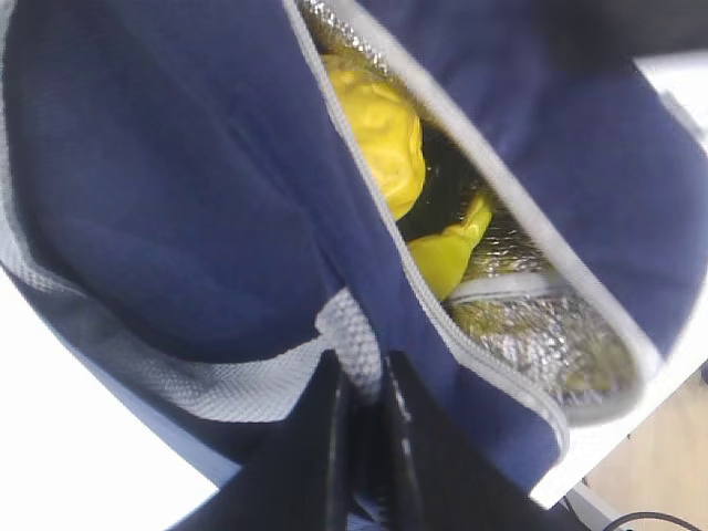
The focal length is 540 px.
Estimate depth: the point at (675, 500). In mm, please. No need to be exact. -> ~1241 mm
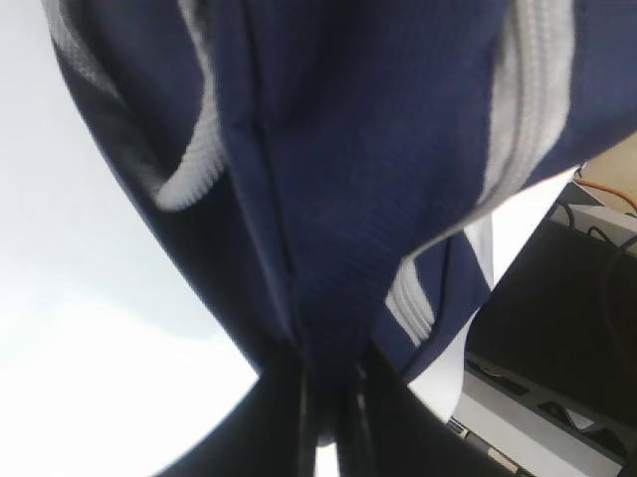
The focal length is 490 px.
Estimate depth: the point at (562, 308). In mm, please. No need to be exact. -> ~692 mm
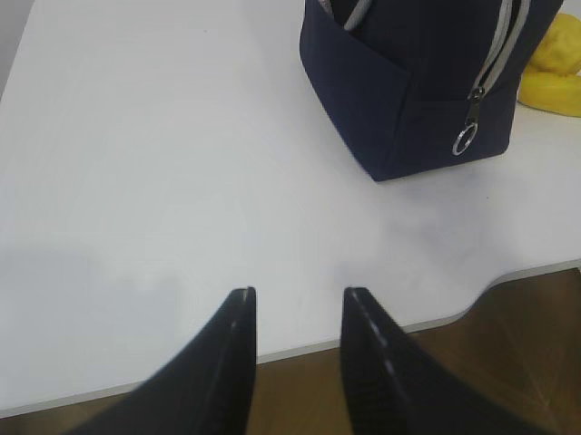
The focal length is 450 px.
Estimate depth: the point at (128, 146). In mm, please. No need to be exact. -> ~480 mm
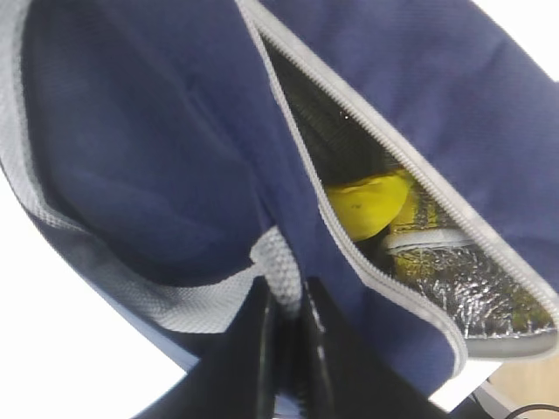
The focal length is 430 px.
Estimate depth: the point at (293, 301). In mm, please. No need to be exact. -> ~104 mm
